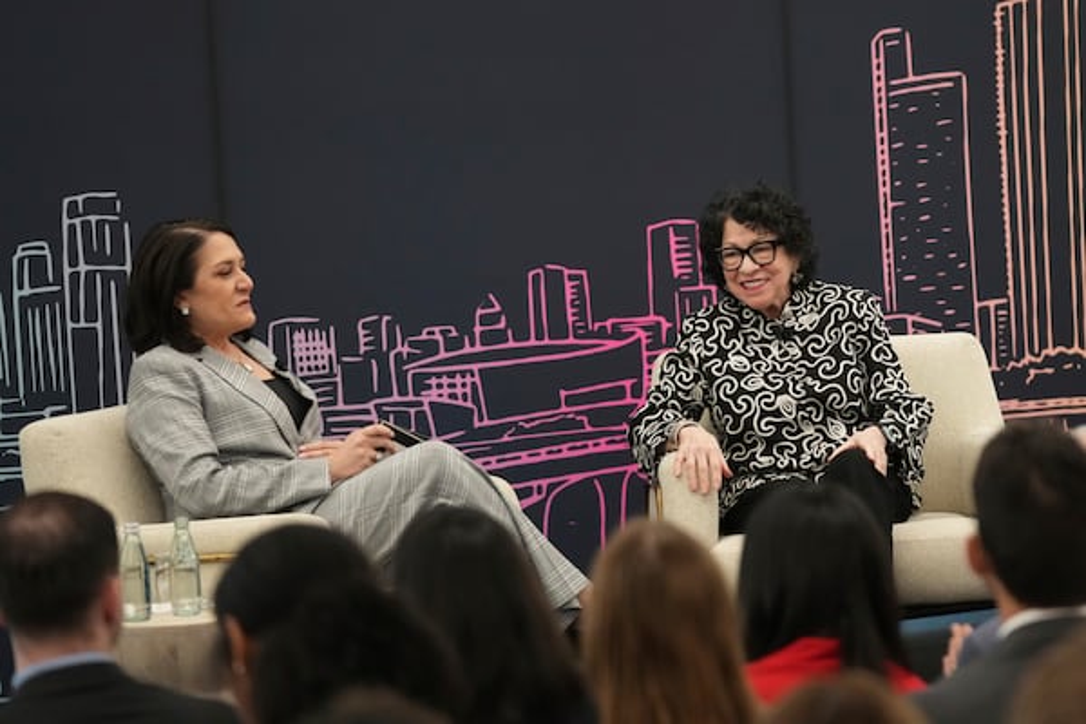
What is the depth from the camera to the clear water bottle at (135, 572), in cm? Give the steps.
Edges: (130, 523), (137, 622)
True size across the view ≈ 22.6 cm
Apparent size = √((137 − 130)² + (622 − 523)²) = 99 px
Focal length ≈ 3080 px
Depth = focal length × true size / apparent size = 3080 × 22.6 / 99 = 703.1 cm
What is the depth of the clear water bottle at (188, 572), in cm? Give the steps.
Edges: (180, 516), (188, 615)
True size across the view ≈ 23.0 cm
Apparent size = √((188 − 180)² + (615 − 516)²) = 99 px
Depth = focal length × true size / apparent size = 3080 × 23.0 / 99 = 715.6 cm
